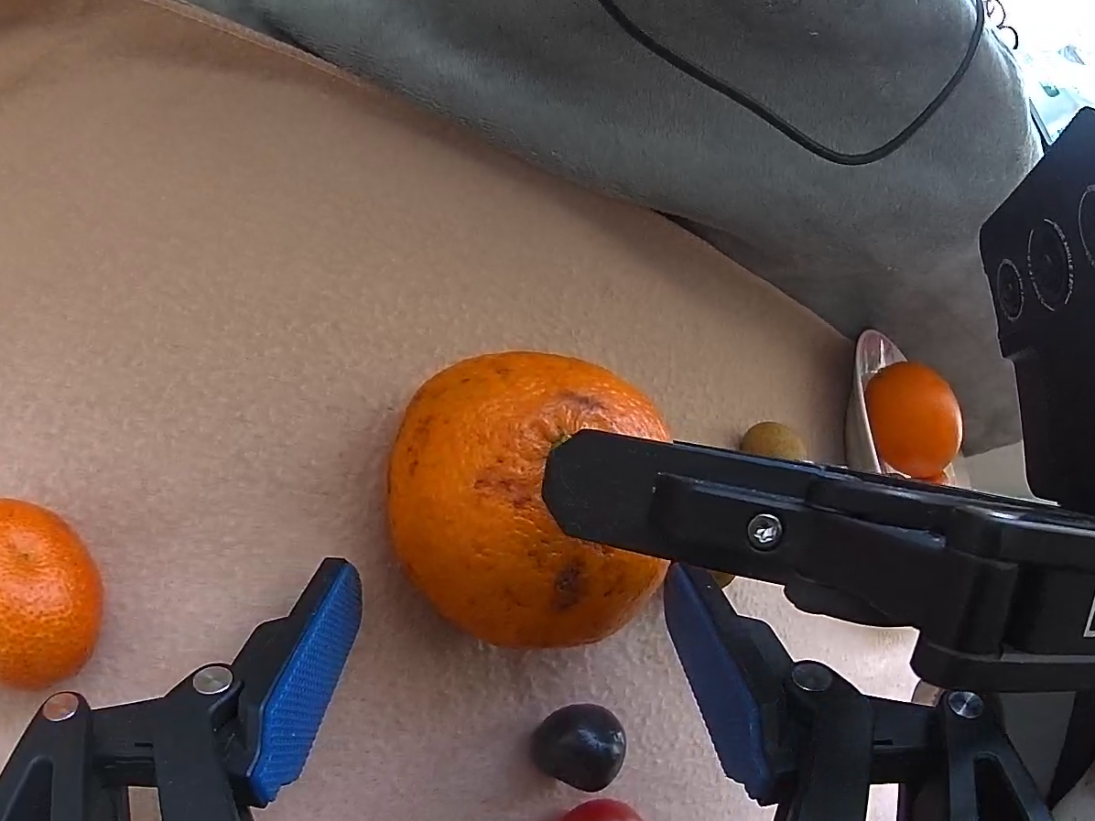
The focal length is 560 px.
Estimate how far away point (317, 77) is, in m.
0.16
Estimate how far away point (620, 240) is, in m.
0.22
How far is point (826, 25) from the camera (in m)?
0.13
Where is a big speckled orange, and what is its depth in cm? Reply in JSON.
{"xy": [478, 540], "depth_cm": 10.3}
